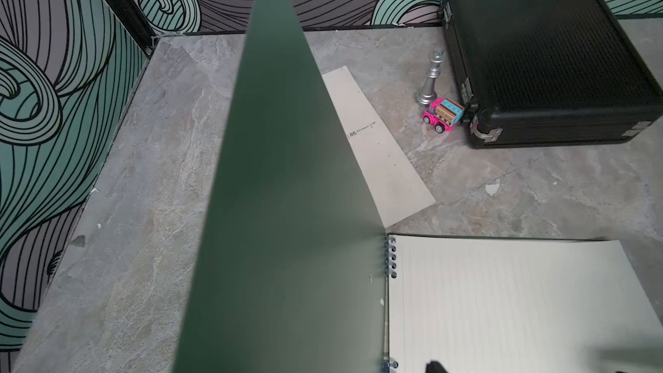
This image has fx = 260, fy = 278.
Would panning the wrist camera slightly right bring the lined page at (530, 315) nearer the image centre? Return JSON. Answer: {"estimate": "yes"}
Relative to the pink toy car, is steering to the right a move away from or toward it? Return JSON. Answer: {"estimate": "toward"}
A horizontal line sweeps up the photo from the bottom edge. Which of the lined page or the pink toy car does it touch first? Return JSON. Answer: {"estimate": "the lined page"}
